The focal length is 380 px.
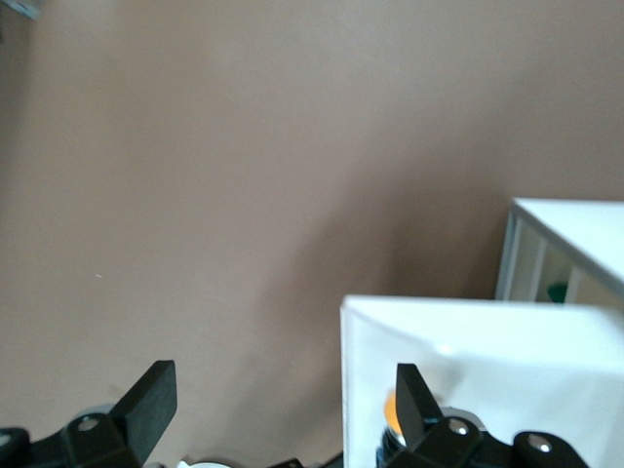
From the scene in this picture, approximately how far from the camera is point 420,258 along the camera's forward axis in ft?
1.490

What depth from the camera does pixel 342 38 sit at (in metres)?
0.385

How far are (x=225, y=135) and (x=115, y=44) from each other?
0.158m

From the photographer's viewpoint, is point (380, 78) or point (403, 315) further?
point (380, 78)

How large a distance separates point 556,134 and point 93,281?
616 mm

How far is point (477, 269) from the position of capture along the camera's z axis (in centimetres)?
44.7

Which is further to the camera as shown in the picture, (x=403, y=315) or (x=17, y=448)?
(x=403, y=315)

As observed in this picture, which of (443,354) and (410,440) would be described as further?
(443,354)

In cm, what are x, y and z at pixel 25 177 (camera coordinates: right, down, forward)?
(-38.8, -7.7, 50.2)

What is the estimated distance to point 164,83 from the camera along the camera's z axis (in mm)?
429

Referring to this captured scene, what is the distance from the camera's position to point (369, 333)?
0.237 metres

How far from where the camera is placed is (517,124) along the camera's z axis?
1.268 feet

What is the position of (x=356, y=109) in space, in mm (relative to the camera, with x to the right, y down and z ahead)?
(45, -136, 407)

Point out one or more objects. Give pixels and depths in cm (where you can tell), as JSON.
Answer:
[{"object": "tray", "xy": [468, 342], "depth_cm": 21.9}, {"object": "orange cap", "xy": [388, 409]}]

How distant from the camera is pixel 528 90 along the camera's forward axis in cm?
37.4

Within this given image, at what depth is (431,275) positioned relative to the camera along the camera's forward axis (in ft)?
1.507

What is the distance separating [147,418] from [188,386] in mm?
514

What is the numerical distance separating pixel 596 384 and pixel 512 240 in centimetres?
22.6
